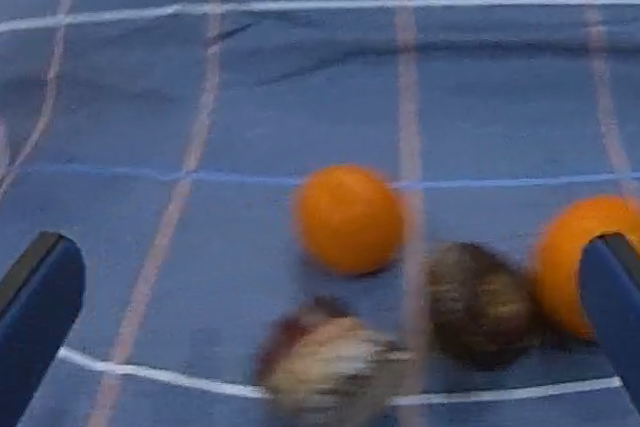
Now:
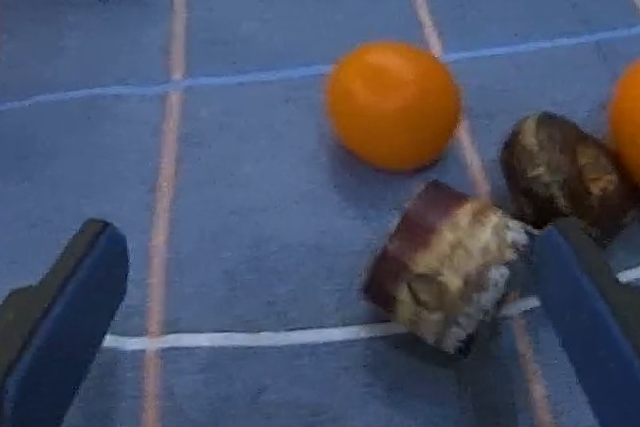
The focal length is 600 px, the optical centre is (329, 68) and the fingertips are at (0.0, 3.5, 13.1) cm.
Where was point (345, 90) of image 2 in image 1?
[313, 201]
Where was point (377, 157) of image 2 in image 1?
[330, 260]
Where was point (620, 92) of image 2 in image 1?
[551, 233]
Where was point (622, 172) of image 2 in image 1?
[534, 302]
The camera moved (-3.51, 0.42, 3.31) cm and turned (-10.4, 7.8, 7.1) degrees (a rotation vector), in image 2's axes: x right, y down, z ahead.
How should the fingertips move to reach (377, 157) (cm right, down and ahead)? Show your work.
Match in image 1: (330, 260)
Lens distortion: small
Without the rotation = (330, 260) rotated by (10.4, -7.8, -7.1) degrees = (266, 150)
Shift in x = 266 - 377 = -111 px
Pixels from centre = 266 - 329 = -63 px
Depth = (focal length * move right - pixels from centre * move ahead) / shift = (600 * (-3.51) - (-63) * 3.31) / (-111) = (-2106 - (-208.53)) / (-111) = -1897.47 / (-111) = 17.1 cm
Right of the camera = (x - centre x) * depth / focal length = (377 - 329) * 17.1 / 600 = 1.4 cm
Down from the camera = (y - centre y) * depth / focal length = (157 - 68) * 17.1 / 600 = 2.5 cm
From the fingertips = (right, down, depth) - fingertips = (1.4, 2.5, 17.1) - (0.0, 3.5, 13.1) = (1.4, -1.0, 4.0) cm
Between the fingers? no
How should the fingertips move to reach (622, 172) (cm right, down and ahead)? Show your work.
Match in image 1: (534, 302)
Lens distortion: large, but it mostly cancels out here
Without the rotation = (534, 302) rotated by (10.4, -7.8, -7.1) degrees = (457, 158)
Shift in x = 457 - 622 = -165 px
Pixels from centre = 457 - 329 = 128 px
Depth = (focal length * move right - pixels from centre * move ahead) / shift = (600 * (-3.51) - 128 * 3.31) / (-165) = (-2106 - 423.68) / (-165) = -2529.68 / (-165) = 15.3 cm
Right of the camera ≈ 8.3 cm
Down from the camera ≈ 2.9 cm
From the fingertips = (right, down, depth) - fingertips = (8.3, 2.9, 15.3) - (0.0, 3.5, 13.1) = (8.3, -0.6, 2.2) cm
Between the fingers? no
